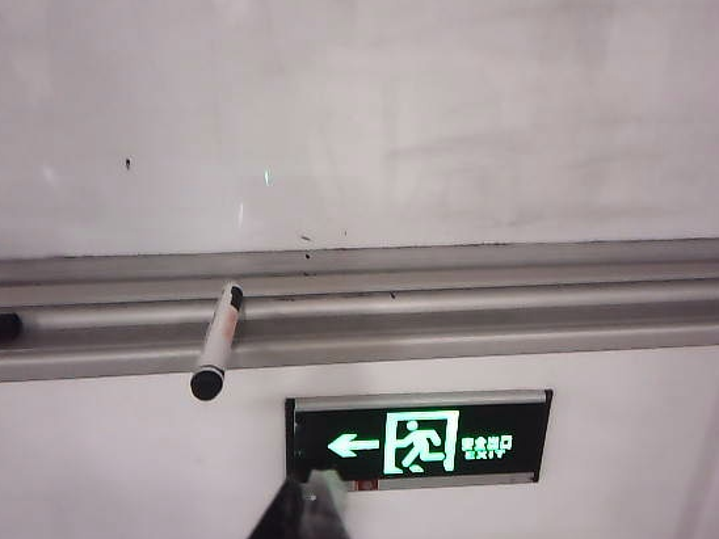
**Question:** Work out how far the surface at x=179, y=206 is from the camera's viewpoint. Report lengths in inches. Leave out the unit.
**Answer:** 14.7

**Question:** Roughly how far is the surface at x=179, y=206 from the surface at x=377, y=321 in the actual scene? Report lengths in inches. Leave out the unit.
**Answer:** 5.7

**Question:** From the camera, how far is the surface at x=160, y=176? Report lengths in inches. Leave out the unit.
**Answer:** 14.3

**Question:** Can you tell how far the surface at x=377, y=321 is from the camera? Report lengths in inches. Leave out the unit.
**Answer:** 15.2

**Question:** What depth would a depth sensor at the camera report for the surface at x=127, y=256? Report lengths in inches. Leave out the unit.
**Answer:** 15.2

